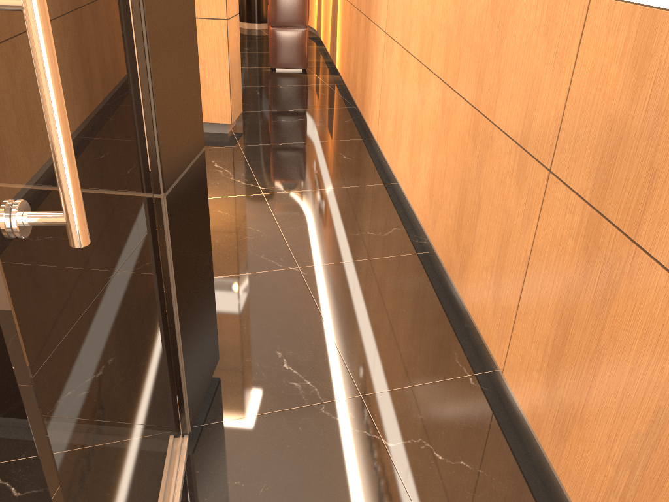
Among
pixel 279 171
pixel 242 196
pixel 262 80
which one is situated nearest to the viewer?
pixel 242 196

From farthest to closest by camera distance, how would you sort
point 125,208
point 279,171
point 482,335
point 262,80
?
point 262,80, point 279,171, point 482,335, point 125,208

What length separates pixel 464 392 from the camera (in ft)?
7.50

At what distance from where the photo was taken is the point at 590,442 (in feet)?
5.34

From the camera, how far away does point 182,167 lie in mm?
1682

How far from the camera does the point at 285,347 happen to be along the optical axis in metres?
2.49

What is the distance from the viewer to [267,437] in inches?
80.4

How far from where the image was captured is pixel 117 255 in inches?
45.6

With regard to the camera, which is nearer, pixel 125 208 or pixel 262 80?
pixel 125 208

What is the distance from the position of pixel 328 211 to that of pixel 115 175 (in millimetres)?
2585

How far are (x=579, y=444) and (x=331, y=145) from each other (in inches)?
140

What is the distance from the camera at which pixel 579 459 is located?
5.55 ft

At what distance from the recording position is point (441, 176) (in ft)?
9.75

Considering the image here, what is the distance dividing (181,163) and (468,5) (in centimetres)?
157

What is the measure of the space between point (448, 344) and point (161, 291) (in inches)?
54.2

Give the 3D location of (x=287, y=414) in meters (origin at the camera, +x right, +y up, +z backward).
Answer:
(-0.17, -0.60, -2.15)

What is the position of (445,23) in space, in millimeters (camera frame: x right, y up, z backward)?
(549, 1118, -2853)

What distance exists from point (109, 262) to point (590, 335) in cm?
128

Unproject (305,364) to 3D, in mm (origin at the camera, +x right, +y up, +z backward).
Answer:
(-120, -469, -2395)

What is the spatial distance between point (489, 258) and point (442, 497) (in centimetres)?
95

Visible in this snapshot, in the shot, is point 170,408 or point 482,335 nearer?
point 170,408

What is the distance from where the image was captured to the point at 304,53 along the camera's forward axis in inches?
284

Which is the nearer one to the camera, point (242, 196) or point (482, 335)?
point (482, 335)
